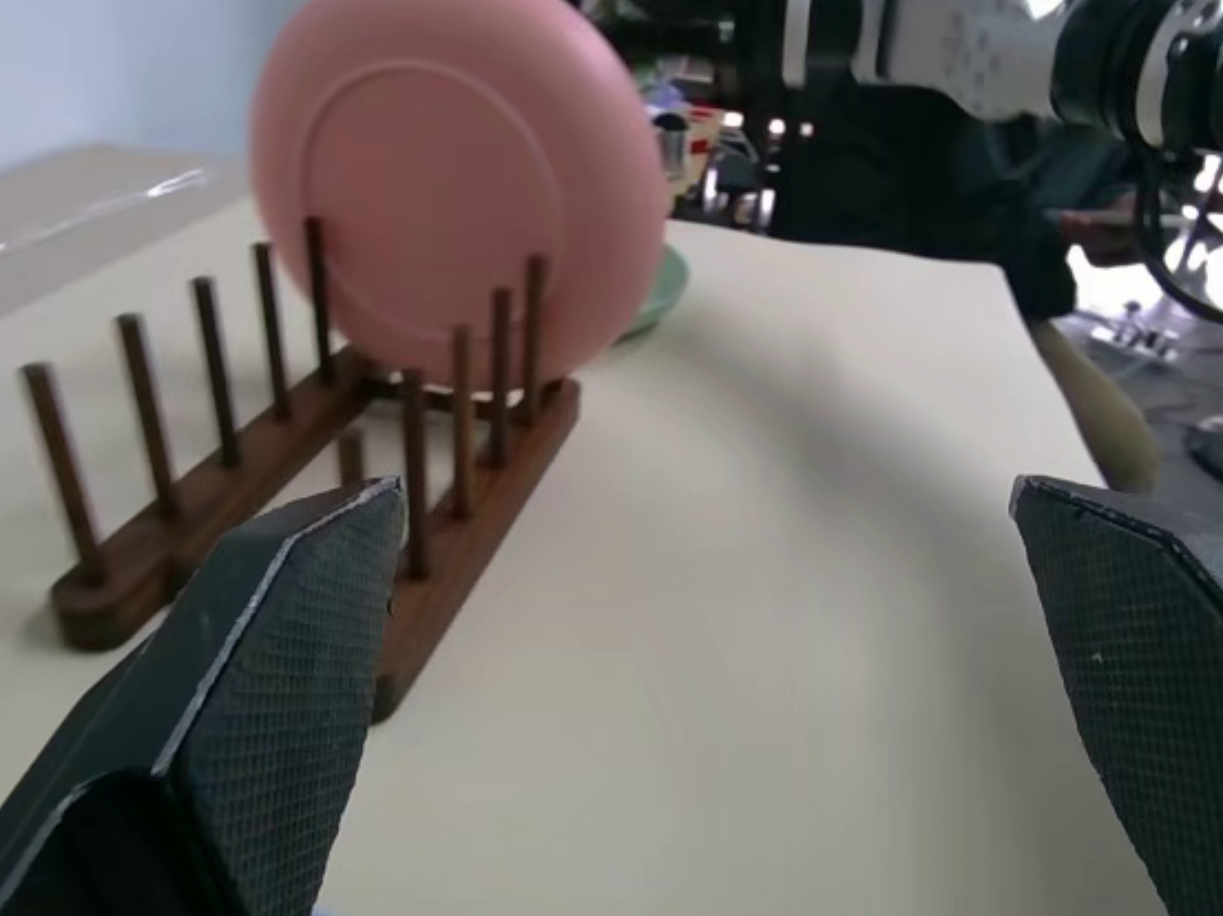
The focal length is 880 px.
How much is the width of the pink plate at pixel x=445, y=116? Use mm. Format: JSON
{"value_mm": 182}
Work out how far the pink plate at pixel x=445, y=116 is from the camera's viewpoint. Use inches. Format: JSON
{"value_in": 13.7}
